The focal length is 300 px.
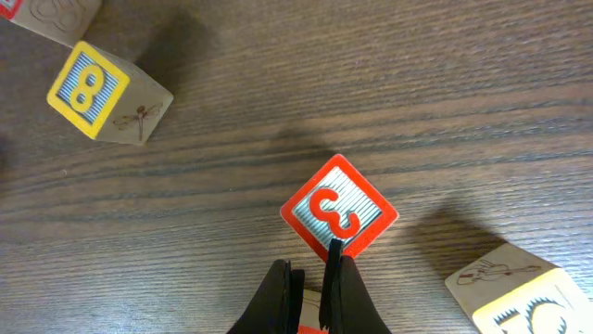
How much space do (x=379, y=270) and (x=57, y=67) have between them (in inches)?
7.73

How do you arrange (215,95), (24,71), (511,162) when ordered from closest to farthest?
(511,162)
(215,95)
(24,71)

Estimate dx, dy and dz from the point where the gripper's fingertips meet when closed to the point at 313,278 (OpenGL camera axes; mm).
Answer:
(9, -16, -41)

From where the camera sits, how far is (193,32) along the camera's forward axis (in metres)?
0.147

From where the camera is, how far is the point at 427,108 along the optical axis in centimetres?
12.6

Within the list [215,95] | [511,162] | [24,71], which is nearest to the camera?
[511,162]

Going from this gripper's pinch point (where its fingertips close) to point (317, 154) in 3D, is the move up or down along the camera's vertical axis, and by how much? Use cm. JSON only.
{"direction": "up", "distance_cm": 4.0}

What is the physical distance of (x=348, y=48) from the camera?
5.22 inches

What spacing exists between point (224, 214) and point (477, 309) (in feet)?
0.349

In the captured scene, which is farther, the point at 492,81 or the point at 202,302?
the point at 202,302

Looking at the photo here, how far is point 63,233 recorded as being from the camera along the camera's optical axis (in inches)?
6.37

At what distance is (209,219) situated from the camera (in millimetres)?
145

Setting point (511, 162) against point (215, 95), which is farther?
point (215, 95)

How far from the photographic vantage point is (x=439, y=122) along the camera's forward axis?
0.125 meters

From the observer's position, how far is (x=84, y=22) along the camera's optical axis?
6.08 inches

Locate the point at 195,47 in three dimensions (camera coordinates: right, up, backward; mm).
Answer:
(-49, 58, -147)

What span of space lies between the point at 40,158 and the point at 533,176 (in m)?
0.241

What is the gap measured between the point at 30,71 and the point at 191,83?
10.0 centimetres

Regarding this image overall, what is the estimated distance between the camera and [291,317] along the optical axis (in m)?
0.076

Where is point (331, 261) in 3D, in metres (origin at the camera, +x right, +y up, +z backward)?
(0.011, -0.027, -0.087)

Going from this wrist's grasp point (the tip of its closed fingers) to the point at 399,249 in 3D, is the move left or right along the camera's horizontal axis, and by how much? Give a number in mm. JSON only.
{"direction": "right", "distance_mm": 45}

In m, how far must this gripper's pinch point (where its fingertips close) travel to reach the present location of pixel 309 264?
0.043

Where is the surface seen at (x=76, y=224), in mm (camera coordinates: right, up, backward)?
(-117, -31, -160)

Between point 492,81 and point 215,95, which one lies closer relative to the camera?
point 492,81

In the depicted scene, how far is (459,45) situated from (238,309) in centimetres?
15.3

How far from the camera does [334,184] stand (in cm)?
10.3

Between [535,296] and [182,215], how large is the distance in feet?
0.465
